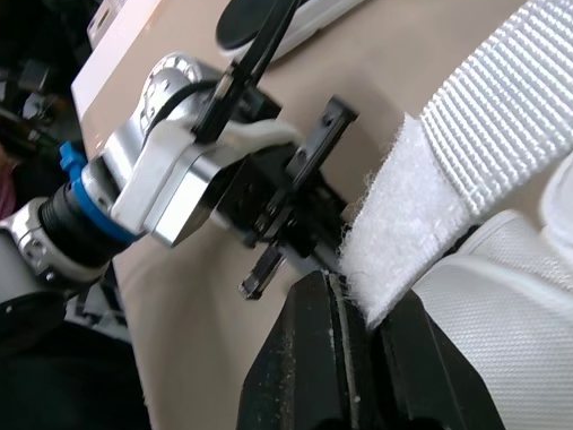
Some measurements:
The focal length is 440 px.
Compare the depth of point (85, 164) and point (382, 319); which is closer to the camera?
Point (382, 319)

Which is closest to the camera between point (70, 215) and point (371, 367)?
Point (371, 367)

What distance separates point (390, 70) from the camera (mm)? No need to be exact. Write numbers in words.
Two hundred ninety-seven millimetres

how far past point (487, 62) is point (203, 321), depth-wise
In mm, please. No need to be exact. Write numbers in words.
Two hundred sixty-six millimetres

